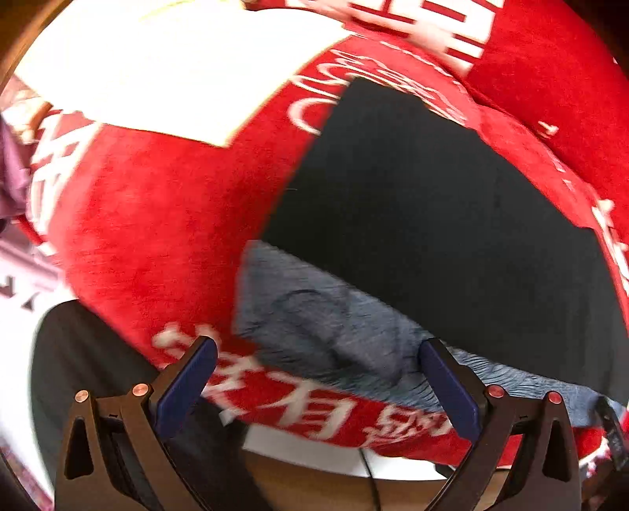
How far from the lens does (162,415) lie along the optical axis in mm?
54

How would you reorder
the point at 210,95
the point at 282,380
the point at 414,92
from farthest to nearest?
the point at 414,92
the point at 210,95
the point at 282,380

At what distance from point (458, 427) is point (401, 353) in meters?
0.043

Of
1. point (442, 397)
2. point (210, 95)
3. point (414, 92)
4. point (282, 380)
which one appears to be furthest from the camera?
point (414, 92)

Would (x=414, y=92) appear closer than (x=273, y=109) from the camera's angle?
No

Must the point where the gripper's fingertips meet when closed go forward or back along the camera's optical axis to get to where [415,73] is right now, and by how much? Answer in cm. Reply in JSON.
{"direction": "forward", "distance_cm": 7.2}

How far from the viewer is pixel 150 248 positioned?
0.100m

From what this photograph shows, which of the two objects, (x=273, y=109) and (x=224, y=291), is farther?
(x=273, y=109)

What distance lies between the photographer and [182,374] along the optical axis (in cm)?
7.4

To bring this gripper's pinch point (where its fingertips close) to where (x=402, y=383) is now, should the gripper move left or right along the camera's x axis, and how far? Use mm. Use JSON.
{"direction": "right", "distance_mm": 40}

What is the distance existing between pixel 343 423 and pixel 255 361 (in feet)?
0.177

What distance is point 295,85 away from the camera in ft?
0.448

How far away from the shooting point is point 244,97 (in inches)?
4.91

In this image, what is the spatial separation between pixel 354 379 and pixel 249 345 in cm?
4.8

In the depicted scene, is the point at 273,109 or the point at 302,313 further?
the point at 273,109

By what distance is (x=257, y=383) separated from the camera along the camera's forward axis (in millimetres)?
98

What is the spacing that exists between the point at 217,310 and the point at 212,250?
2.8cm

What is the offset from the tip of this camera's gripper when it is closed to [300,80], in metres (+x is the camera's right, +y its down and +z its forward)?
(-0.011, -0.170, 0.008)

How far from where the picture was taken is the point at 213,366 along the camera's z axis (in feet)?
0.313

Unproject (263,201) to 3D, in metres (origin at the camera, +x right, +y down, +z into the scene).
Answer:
(-0.025, -0.031, 0.111)

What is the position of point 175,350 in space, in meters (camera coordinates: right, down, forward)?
(-0.066, 0.040, 0.095)

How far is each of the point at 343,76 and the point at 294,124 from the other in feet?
0.274

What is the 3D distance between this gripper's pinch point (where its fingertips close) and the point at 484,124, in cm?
35.9

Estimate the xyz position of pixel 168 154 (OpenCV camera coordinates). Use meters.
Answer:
(-0.084, -0.064, 0.109)

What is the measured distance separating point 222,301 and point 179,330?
0.086 feet

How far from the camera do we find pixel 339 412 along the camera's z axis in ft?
0.329

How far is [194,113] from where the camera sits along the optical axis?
115mm
